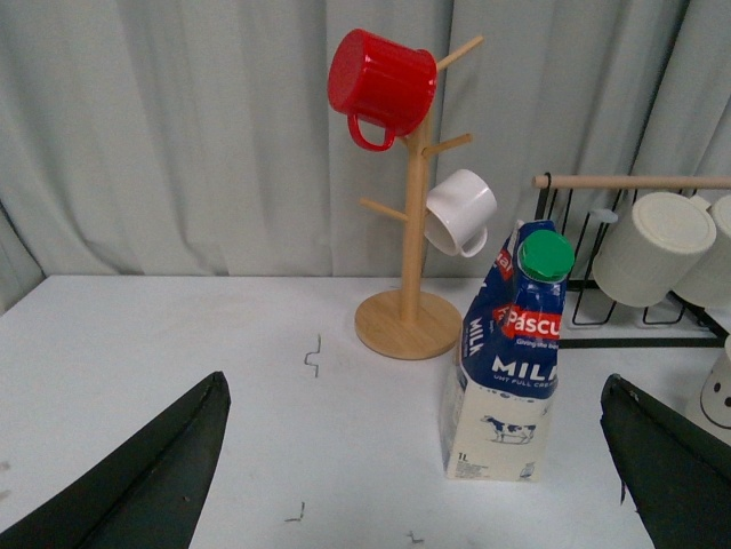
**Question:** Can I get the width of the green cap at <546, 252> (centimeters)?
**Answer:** To fit around the green cap at <546, 252>, the fingers should spread 3 cm.

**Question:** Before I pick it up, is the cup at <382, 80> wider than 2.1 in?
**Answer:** Yes

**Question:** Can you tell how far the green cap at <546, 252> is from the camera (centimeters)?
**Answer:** The green cap at <546, 252> has a depth from the camera of 28 cm.

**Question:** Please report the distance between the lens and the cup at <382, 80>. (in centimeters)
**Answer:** The distance from the camera to the cup at <382, 80> is 36 cm.

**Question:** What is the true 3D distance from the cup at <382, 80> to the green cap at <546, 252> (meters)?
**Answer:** Taking depth into account, the cup at <382, 80> and the green cap at <546, 252> are 0.19 m apart.

